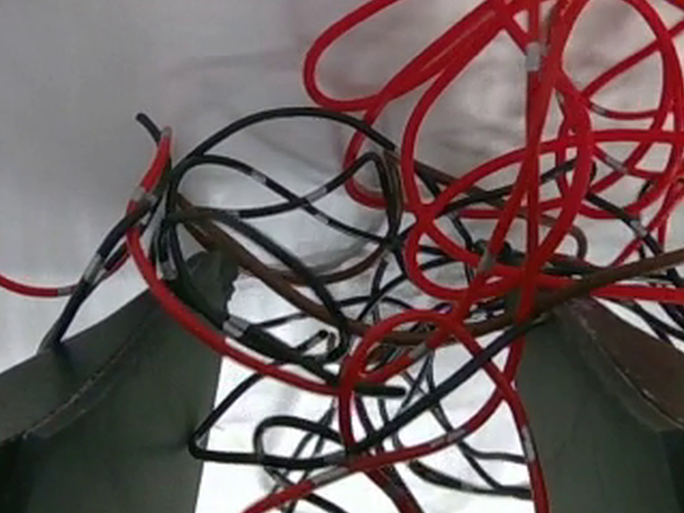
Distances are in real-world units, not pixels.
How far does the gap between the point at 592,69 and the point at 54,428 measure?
105 mm

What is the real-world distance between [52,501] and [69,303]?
7.9 centimetres

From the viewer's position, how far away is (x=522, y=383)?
0.13 meters

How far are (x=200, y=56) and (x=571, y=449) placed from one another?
0.248 ft

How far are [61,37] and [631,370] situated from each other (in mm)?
89

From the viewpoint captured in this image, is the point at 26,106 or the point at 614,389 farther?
the point at 26,106

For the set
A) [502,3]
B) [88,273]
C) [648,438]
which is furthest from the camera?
[88,273]

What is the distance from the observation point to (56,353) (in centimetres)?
10.0

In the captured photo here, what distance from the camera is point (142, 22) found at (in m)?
0.12

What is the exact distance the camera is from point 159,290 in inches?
4.73

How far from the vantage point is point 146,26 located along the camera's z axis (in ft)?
0.40

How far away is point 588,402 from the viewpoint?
9.4 centimetres

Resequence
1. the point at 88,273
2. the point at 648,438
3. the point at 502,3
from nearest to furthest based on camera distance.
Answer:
1. the point at 648,438
2. the point at 502,3
3. the point at 88,273

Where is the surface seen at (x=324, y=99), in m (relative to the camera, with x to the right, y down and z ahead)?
(-0.003, -0.025, 0.132)

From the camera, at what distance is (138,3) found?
0.388 ft

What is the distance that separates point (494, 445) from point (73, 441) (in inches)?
5.40

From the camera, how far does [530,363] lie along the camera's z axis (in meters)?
0.13

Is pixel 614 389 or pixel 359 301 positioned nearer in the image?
pixel 614 389

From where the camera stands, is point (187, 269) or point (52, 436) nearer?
point (52, 436)

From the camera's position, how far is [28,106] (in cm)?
12.6

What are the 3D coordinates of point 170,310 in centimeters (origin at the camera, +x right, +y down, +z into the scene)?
(-2.3, 0.7, 11.4)

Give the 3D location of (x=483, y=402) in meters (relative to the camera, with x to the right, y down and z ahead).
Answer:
(0.031, 0.031, 0.186)

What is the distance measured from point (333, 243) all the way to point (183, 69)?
0.146 ft
